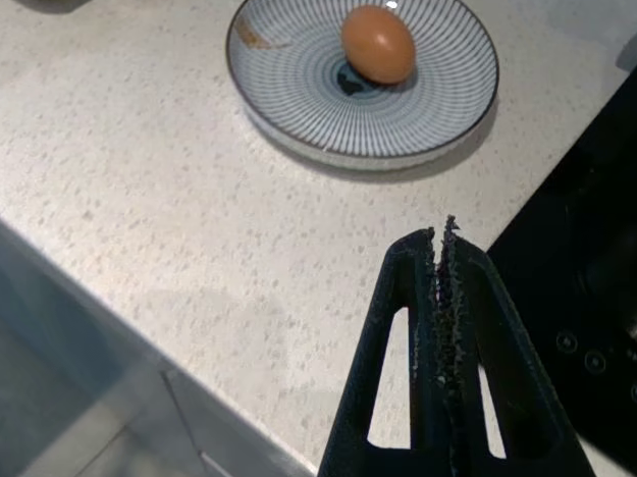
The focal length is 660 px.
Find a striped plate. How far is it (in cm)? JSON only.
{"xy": [362, 124], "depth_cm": 43.6}
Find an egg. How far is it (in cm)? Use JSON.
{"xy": [375, 38], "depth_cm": 42.7}
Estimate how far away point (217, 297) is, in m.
0.371
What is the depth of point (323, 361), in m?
0.359
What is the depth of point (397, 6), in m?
0.485
